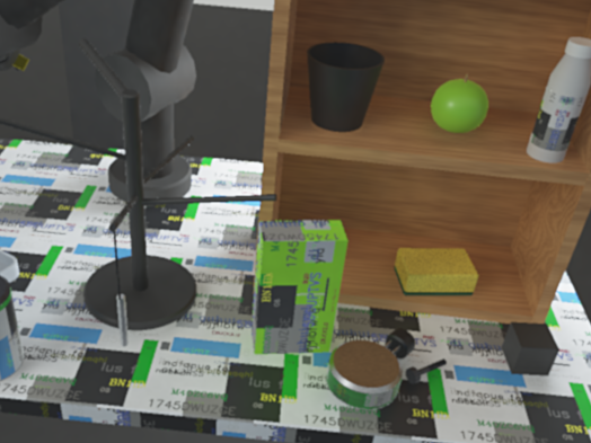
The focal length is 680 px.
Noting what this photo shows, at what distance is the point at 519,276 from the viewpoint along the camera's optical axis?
0.981 meters

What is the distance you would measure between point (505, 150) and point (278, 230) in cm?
29.4

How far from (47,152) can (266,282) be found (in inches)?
24.56

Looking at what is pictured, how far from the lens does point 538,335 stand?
0.833 metres

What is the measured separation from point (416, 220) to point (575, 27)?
33.3 centimetres

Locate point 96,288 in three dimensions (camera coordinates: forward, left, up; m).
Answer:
(0.879, 0.261, -0.087)

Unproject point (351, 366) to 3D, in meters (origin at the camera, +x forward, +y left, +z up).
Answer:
(0.773, -0.064, -0.166)

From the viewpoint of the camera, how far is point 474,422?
767 millimetres

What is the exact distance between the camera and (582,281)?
2649mm

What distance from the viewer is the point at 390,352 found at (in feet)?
2.621

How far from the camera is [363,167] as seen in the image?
98.9 centimetres

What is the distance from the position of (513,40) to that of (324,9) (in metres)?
0.242

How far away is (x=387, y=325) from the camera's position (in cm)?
89.2

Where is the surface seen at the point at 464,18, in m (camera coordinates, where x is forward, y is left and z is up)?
(0.867, -0.210, 0.252)

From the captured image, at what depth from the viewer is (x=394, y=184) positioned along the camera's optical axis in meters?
1.000

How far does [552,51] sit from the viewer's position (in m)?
0.881
